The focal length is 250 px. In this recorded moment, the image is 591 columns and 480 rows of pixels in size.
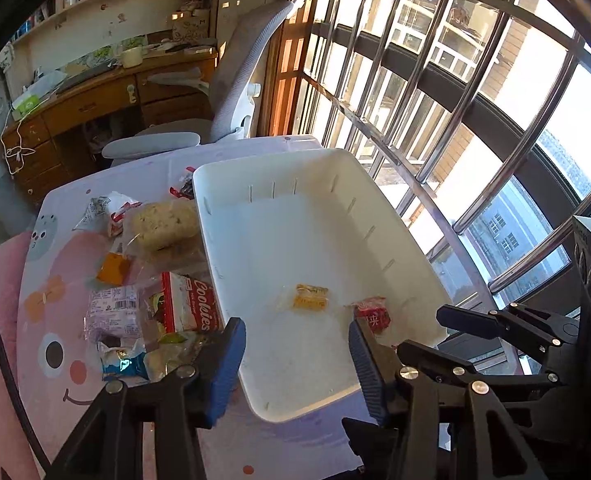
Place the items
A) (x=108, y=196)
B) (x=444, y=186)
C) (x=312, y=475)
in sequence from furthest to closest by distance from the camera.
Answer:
(x=444, y=186), (x=108, y=196), (x=312, y=475)

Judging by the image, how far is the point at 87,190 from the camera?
0.38 meters

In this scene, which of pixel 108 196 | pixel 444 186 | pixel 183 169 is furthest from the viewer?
pixel 183 169

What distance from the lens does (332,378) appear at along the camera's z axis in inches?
10.43

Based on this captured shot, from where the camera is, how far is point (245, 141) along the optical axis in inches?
20.13

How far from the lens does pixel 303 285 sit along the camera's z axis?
31.5cm

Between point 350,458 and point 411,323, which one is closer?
point 350,458

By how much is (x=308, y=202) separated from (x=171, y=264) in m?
0.24

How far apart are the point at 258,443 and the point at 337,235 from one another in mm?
313

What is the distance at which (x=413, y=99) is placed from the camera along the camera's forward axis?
386 millimetres

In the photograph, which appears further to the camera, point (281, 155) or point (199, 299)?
point (281, 155)

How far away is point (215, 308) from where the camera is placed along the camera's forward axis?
269 millimetres

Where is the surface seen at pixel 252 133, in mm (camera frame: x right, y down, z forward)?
(-182, -460, 1000)

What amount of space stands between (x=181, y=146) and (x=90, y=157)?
121.5cm

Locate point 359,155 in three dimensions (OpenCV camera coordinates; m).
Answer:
(0.160, -0.215, 0.597)

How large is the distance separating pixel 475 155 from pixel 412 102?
16.3 cm

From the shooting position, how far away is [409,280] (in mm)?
312

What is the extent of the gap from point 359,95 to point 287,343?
1.854ft

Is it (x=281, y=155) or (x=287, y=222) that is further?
(x=287, y=222)

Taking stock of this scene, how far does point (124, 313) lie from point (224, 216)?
206mm

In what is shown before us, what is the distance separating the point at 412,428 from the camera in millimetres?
48

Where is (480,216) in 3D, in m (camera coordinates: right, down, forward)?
(0.290, -0.044, 0.318)

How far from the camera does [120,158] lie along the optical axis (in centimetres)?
43.0
